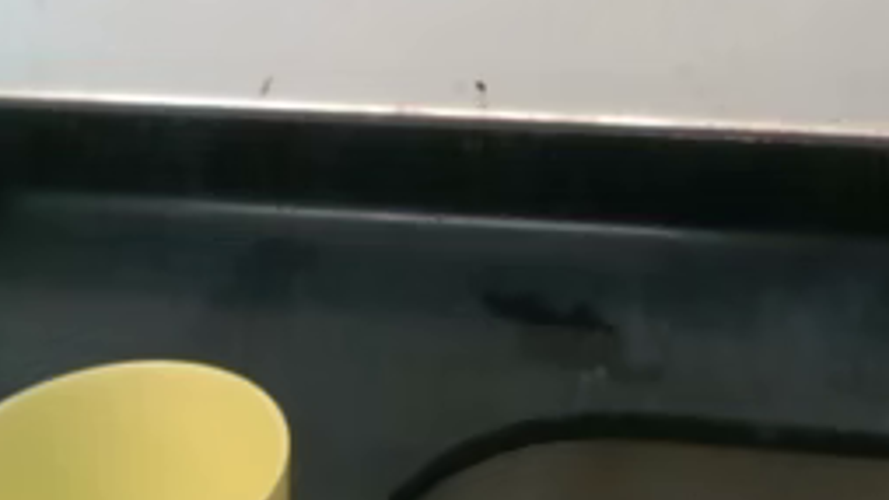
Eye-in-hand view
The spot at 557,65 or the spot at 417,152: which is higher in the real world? The spot at 557,65.
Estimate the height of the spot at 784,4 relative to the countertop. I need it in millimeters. Approximately 102 mm.
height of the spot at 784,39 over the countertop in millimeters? Approximately 87 mm.
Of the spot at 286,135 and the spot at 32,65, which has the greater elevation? The spot at 32,65.
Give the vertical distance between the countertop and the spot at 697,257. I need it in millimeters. Approximately 0 mm.
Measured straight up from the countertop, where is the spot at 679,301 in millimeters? Approximately 0 mm.
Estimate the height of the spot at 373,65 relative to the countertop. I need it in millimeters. Approximately 70 mm.
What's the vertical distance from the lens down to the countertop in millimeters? Approximately 243 mm.
